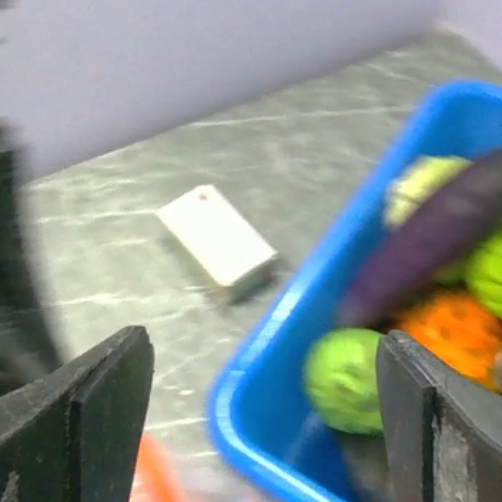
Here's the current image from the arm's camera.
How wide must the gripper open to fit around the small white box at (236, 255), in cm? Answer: 6.3 centimeters
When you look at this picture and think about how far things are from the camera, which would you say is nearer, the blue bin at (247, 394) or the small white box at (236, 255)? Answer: the blue bin
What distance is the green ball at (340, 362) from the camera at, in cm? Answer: 40.0 centimeters
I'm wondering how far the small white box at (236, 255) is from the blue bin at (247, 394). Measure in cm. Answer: 18.8 centimeters
